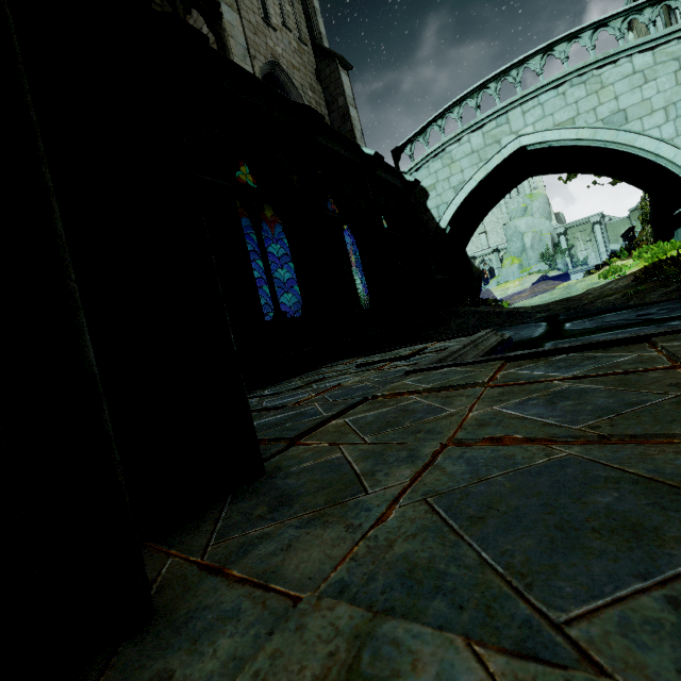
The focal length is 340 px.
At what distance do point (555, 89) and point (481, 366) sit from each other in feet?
42.9

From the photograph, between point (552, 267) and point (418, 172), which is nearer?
point (418, 172)

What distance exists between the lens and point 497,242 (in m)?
46.4

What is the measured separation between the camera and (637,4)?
381 inches

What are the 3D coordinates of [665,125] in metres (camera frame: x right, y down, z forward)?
(9.19, -6.09, 9.62)

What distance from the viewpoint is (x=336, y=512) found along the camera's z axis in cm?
96

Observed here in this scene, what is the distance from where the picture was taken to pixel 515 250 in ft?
146

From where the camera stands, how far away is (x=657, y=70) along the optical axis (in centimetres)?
957

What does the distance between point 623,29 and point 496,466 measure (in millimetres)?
15250

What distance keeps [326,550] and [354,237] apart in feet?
34.4

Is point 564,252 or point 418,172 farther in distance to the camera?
point 564,252

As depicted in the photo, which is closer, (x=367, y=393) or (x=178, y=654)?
(x=178, y=654)

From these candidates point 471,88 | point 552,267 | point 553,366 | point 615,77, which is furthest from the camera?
point 552,267

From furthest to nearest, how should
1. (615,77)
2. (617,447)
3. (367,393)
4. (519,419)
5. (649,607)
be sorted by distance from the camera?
(615,77)
(367,393)
(519,419)
(617,447)
(649,607)

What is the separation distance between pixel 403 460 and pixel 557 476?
1.56ft

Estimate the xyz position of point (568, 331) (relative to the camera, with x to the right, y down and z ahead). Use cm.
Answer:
(371, -15, 553)

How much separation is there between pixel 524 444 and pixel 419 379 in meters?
1.45

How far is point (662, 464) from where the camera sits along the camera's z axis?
83cm

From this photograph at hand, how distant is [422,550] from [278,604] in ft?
0.99

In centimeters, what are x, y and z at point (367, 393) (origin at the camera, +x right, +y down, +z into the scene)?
(21, 42, 269)

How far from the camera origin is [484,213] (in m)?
15.2

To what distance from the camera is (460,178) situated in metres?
12.8

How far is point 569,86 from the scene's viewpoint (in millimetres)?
10664
